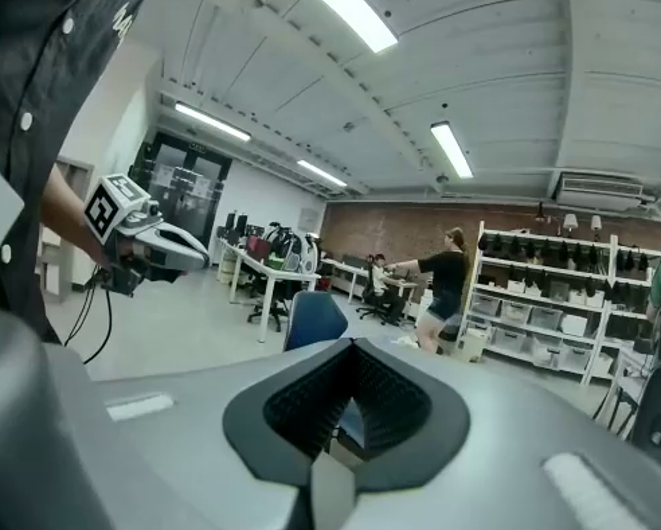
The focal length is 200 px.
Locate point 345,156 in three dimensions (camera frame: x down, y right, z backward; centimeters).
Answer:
(-202.2, 25.4, -345.2)

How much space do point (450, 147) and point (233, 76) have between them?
2.74m

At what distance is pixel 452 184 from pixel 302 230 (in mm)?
3997

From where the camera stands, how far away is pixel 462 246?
1694 millimetres

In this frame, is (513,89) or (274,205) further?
(274,205)

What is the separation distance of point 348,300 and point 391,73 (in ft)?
12.36

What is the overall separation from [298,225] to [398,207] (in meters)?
2.78

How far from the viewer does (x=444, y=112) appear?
164.5 cm

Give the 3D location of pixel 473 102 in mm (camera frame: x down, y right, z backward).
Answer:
(-1622, 1411, -1340)

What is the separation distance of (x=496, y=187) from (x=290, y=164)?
4.27 m

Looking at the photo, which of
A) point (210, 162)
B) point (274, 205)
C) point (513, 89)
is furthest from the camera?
point (274, 205)

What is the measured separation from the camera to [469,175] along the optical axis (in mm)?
2143

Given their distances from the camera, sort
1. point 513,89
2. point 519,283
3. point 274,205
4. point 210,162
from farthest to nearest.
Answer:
point 274,205 > point 210,162 > point 519,283 > point 513,89

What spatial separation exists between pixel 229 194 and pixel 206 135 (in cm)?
143.3

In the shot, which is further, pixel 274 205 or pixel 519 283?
pixel 274 205

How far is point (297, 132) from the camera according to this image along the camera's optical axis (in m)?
2.96

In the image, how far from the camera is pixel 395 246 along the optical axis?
4178mm

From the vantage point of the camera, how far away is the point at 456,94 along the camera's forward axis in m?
1.34

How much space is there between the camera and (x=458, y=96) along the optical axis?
1.34m

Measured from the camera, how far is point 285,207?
5273mm

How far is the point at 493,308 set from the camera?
2293mm

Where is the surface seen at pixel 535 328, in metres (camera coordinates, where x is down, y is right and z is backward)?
(0.940, 2.624, -1.838)

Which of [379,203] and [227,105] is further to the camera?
[379,203]
